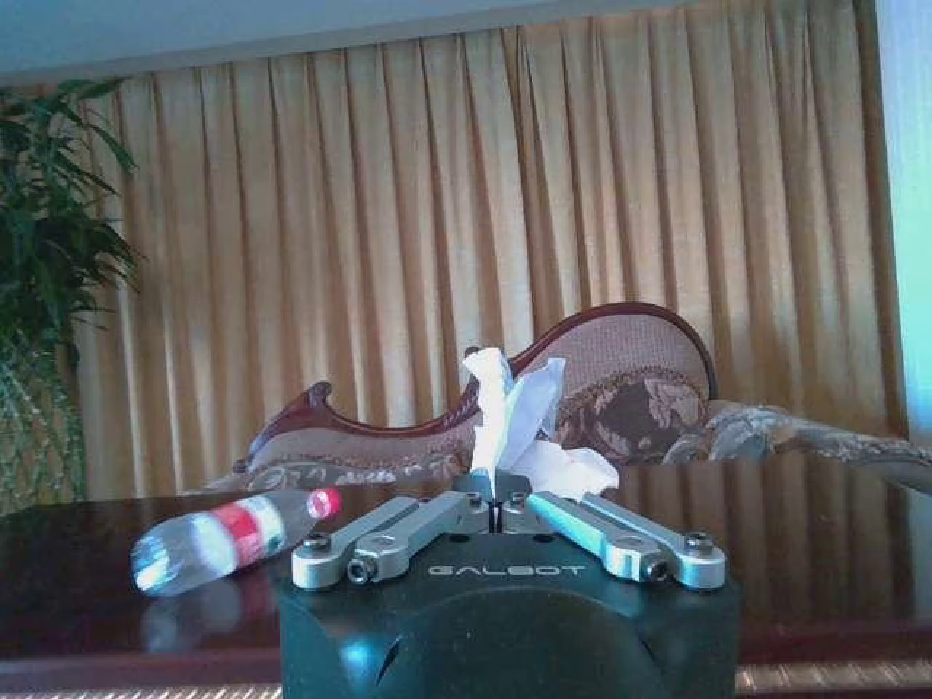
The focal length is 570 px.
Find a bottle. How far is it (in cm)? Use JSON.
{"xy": [217, 542], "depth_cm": 51.0}
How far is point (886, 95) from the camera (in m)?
2.01
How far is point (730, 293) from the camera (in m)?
2.48
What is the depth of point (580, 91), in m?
2.51
